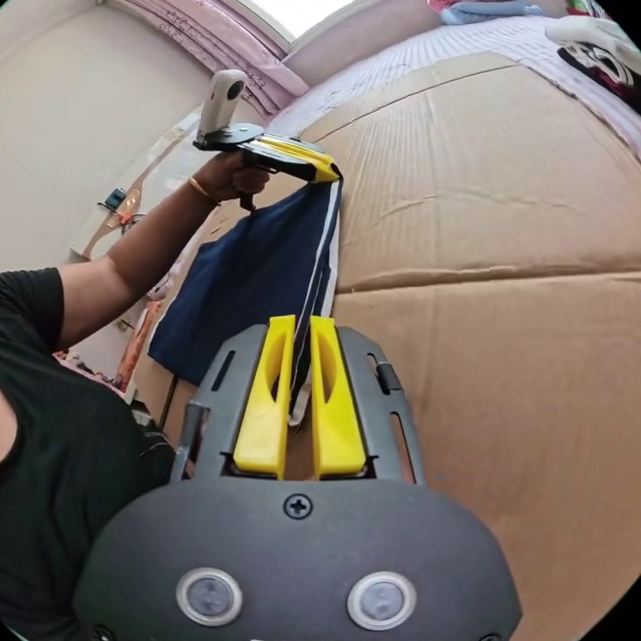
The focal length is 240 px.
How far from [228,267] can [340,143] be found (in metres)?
0.580

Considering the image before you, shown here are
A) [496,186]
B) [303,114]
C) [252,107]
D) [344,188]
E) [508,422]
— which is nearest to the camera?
[508,422]

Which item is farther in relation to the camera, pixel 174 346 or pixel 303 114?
pixel 303 114

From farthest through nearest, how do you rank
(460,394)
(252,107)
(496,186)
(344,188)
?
1. (252,107)
2. (344,188)
3. (496,186)
4. (460,394)

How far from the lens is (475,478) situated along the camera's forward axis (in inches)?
6.61

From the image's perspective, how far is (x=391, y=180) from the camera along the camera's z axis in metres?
0.444

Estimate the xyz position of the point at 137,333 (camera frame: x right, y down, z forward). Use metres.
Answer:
(-1.590, 0.112, 1.741)

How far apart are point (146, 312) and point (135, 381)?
3.169 feet

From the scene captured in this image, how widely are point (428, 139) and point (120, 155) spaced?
335.3 cm

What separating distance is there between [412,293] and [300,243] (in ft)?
0.890

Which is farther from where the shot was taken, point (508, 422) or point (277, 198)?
point (277, 198)

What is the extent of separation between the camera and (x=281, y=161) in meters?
0.414

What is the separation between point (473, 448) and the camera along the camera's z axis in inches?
7.22

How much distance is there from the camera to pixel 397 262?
0.342m

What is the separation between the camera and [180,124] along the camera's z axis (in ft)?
7.420

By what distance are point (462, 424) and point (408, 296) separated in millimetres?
169

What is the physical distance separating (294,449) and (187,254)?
1.653 m

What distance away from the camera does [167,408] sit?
0.653m

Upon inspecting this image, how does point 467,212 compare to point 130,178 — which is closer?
point 467,212

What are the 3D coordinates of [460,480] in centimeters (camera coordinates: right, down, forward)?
(13.3, 14.6, 17.5)

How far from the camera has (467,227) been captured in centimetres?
28.9

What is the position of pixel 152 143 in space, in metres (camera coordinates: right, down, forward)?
(-2.050, -2.241, 2.090)

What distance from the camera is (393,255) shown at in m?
0.353
